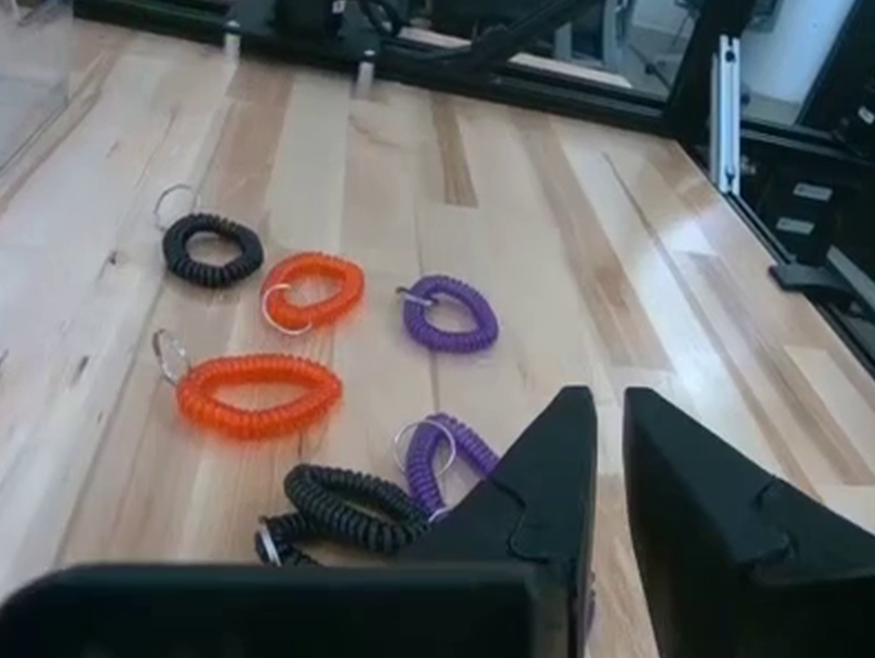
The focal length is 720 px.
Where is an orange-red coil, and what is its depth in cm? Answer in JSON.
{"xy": [312, 265], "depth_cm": 36.4}
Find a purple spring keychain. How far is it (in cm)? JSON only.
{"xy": [436, 287], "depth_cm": 37.4}
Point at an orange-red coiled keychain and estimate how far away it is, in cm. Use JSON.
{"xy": [247, 370], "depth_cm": 29.0}
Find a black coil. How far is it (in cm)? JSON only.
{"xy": [209, 276], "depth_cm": 33.2}
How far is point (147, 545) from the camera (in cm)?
22.4
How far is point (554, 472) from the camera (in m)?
0.076
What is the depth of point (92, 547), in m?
0.218
